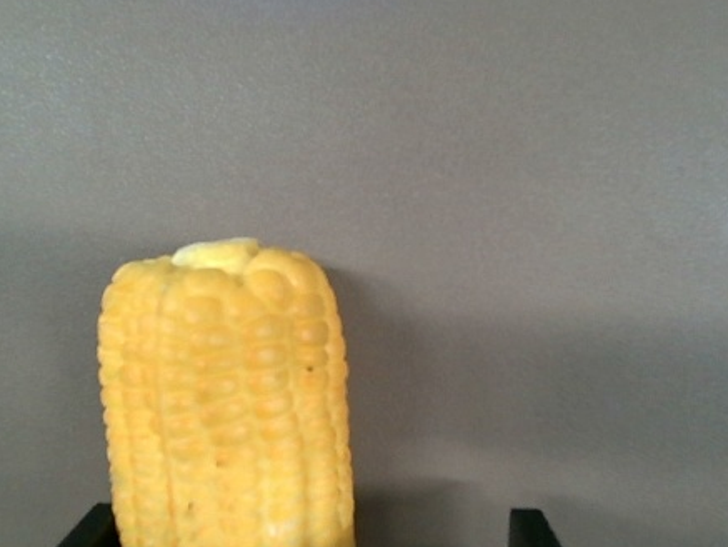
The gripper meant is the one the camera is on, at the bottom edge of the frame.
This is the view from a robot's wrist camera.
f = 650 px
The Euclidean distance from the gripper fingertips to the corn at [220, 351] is 7.0 centimeters.
